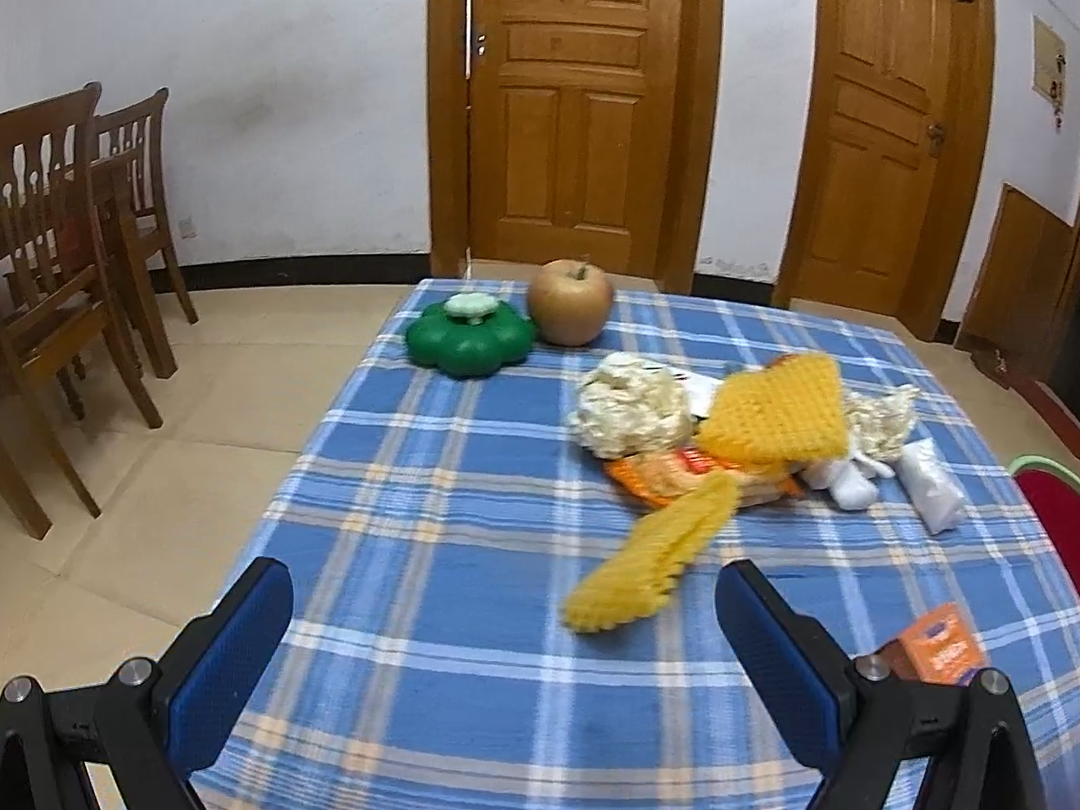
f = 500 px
[request] If someone said the white packet at column 931, row 487 is to the right of the orange wrapper in this photo, would they be right?
[reply] yes
[request] Advising a photographer using on-camera flash on two matching objects: which risks being underexposed, the white packet at column 931, row 487 or the apple?
[reply] the apple
[request] Mirror the photo across its vertical centre line. From the white packet at column 931, row 487, which way is the apple now, left or right?
[reply] right
[request] If both were identical tools, which would look smaller to this wrist camera, the apple or the orange wrapper?
[reply] the apple
